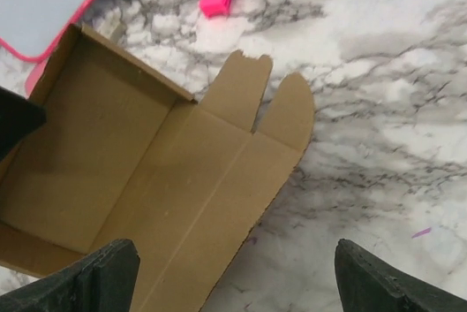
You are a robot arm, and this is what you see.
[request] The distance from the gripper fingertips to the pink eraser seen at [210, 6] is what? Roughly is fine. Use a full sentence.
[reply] The Euclidean distance from the gripper fingertips to the pink eraser seen at [210, 6] is 0.26 m.
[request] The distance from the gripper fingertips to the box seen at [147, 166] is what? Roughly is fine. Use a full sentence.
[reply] The Euclidean distance from the gripper fingertips to the box seen at [147, 166] is 0.18 m.
